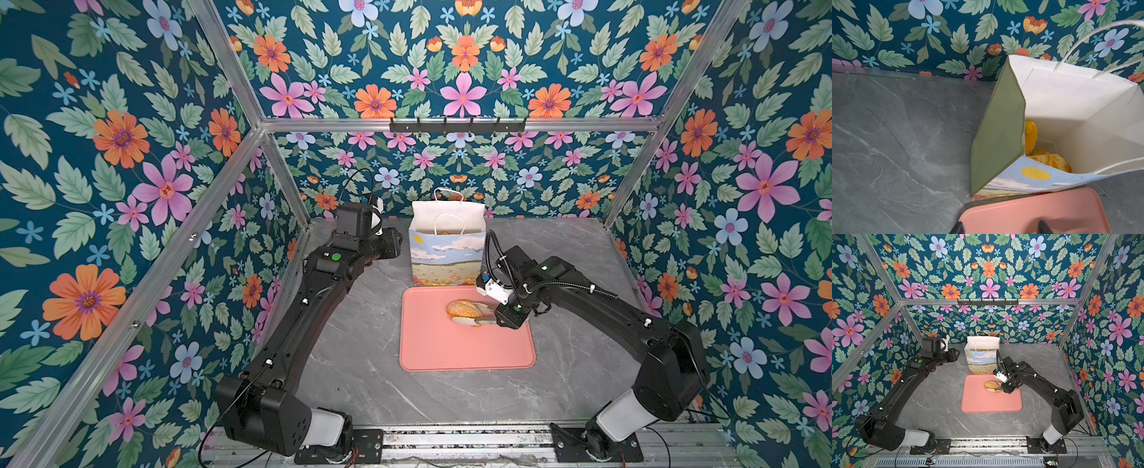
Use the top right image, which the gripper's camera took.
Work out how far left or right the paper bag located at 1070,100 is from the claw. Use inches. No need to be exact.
5 inches right
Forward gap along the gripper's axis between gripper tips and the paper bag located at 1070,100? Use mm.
around 212 millimeters
